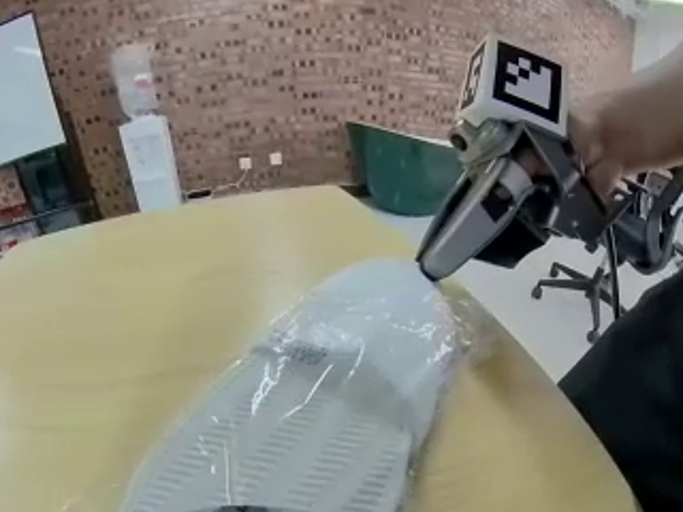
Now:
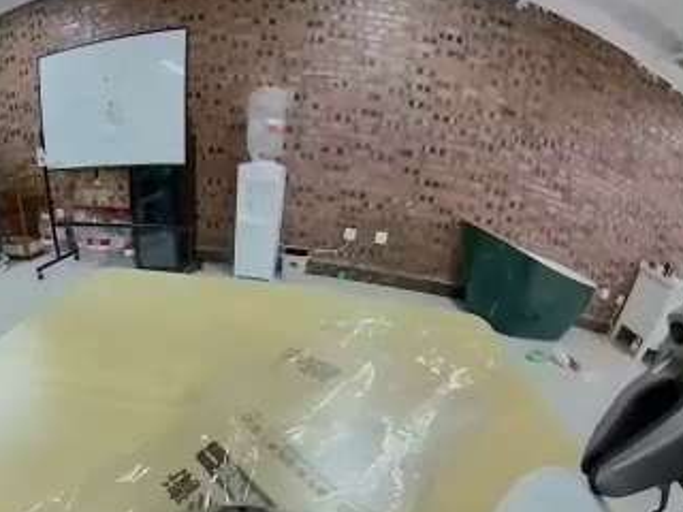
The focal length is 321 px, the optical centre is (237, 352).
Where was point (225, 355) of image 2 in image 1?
[123, 261]
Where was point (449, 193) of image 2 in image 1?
[328, 100]
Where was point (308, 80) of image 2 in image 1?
[164, 27]
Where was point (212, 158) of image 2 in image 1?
[92, 129]
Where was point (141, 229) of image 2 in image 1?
[44, 218]
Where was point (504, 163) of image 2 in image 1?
[375, 59]
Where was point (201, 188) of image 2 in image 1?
[90, 161]
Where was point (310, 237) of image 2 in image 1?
[209, 177]
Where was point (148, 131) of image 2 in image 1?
[21, 122]
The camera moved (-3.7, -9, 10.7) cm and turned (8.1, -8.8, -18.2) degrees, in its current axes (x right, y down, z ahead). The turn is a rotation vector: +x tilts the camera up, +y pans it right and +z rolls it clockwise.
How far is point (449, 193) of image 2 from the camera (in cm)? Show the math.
In image 1: (328, 100)
Lens distortion: too large to triangulate
Depth: about 203.7 cm
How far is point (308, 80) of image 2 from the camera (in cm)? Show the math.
In image 1: (164, 27)
Lens distortion: too large to triangulate
Depth: about 183.8 cm
